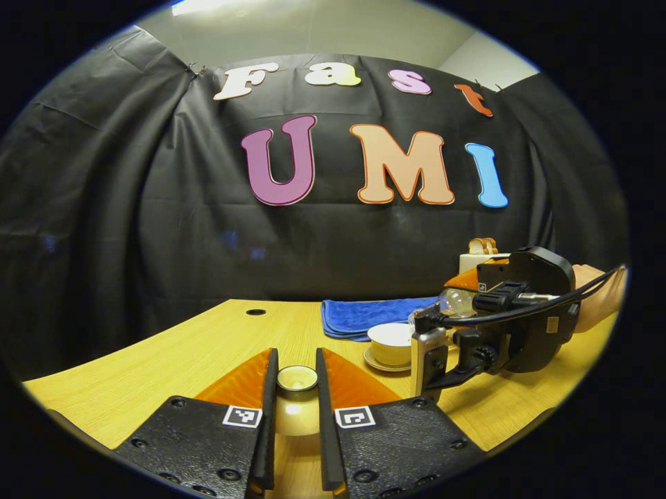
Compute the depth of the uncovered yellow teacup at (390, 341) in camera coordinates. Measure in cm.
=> Maybe 26 centimeters.
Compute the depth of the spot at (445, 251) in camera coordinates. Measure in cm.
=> Maybe 69 centimeters.
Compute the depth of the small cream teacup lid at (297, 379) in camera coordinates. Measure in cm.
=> Maybe 11 centimeters.
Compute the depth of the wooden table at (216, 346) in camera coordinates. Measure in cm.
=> Maybe 30 centimeters.
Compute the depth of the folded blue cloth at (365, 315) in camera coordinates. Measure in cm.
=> Maybe 46 centimeters.
